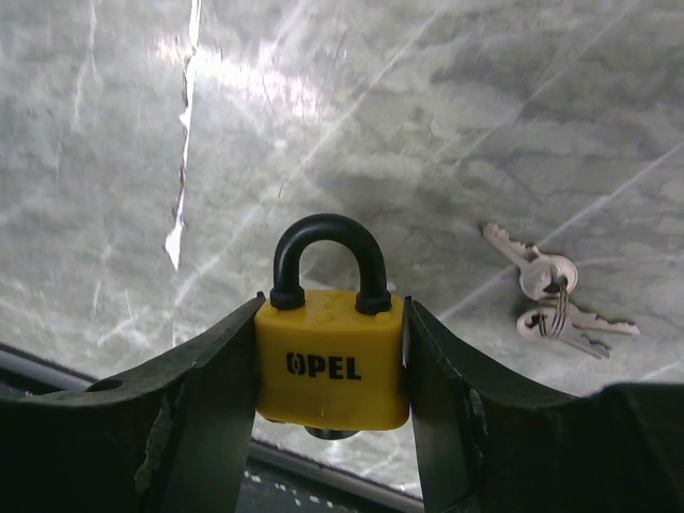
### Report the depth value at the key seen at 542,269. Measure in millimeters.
145

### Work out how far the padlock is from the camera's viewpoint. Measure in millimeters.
118

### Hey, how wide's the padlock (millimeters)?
42

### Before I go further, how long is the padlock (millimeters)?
63

